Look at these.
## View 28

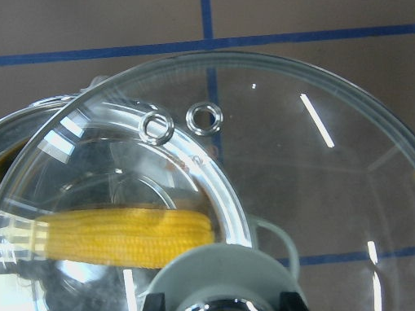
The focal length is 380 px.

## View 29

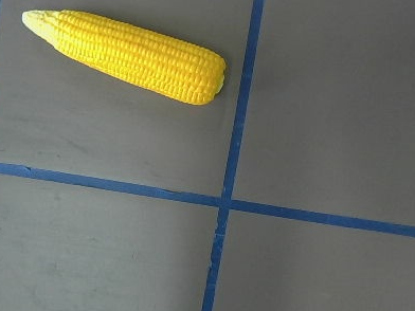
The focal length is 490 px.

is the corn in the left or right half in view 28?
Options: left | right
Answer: left
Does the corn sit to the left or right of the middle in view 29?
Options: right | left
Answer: left
